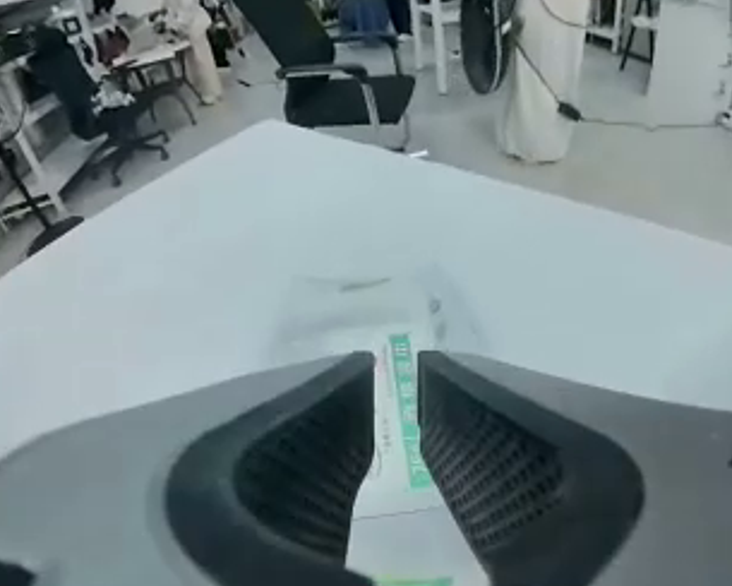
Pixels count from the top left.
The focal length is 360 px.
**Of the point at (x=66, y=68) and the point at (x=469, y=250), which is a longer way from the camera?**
The point at (x=66, y=68).

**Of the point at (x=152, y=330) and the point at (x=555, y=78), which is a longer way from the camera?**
The point at (x=555, y=78).

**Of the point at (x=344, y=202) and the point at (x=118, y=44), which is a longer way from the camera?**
The point at (x=118, y=44).

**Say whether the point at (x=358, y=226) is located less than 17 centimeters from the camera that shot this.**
No.

